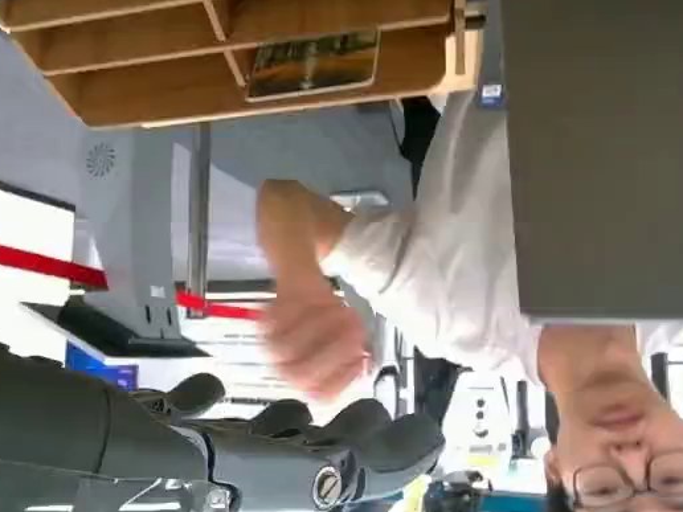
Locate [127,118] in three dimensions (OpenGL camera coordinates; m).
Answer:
(-0.113, 0.073, -0.294)

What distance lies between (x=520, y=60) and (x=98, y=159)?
1.386 metres

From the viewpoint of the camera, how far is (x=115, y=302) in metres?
1.398

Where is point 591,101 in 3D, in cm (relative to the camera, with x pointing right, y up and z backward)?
(12.2, 7.6, -29.6)

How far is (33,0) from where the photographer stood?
0.828ft

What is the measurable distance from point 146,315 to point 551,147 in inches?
51.01

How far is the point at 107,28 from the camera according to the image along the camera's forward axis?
272 millimetres

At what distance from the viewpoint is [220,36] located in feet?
0.834

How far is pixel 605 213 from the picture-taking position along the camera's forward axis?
0.878 ft

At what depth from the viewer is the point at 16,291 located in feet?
10.990

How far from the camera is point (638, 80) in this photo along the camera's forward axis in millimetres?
297

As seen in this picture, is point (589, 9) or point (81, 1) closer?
point (81, 1)

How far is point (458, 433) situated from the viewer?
6.497 ft

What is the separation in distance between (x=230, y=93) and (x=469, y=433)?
189.5 centimetres

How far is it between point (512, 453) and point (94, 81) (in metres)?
2.010

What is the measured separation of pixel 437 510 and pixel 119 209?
1.532 m

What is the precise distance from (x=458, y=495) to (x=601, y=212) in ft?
6.704

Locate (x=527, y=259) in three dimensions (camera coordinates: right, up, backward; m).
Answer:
(0.082, -0.002, -0.263)

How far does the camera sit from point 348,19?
0.810ft
